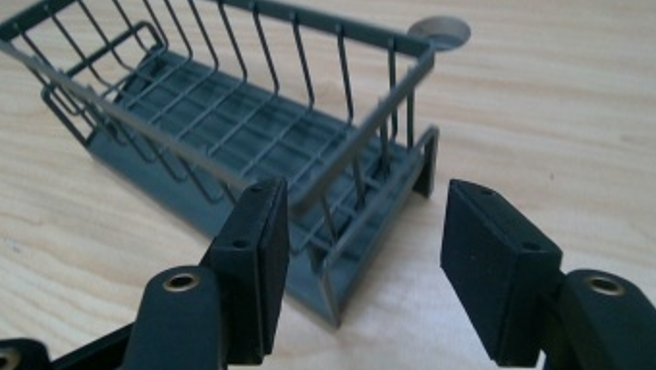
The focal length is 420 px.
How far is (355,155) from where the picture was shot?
14.6cm

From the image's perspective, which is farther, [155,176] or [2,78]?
[2,78]

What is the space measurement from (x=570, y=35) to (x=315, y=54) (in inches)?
7.58

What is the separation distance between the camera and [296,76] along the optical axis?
0.334 m

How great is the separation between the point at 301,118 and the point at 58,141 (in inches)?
8.43

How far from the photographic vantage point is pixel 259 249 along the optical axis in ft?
0.246

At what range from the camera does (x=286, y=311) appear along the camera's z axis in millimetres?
214

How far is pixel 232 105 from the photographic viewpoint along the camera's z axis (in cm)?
27.4

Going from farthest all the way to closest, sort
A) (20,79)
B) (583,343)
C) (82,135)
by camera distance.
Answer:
(20,79), (82,135), (583,343)

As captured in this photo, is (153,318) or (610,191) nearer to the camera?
(153,318)

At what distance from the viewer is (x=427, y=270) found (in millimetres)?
214

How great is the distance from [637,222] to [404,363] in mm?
141

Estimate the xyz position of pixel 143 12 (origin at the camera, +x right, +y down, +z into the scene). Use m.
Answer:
(-0.191, -0.179, 0.441)

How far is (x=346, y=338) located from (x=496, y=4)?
29.7cm

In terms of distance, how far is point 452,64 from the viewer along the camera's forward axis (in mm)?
311

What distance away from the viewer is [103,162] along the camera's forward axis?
30.1 centimetres

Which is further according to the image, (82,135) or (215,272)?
(82,135)

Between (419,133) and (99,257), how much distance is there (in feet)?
0.706

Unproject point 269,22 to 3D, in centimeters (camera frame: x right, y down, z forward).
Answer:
(-5.4, -14.9, 39.0)

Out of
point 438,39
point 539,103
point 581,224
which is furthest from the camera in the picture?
point 438,39

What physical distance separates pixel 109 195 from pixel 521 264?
283mm

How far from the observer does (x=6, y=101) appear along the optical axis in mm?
382

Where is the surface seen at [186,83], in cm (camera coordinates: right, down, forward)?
(-9.8, -7.0, 29.4)
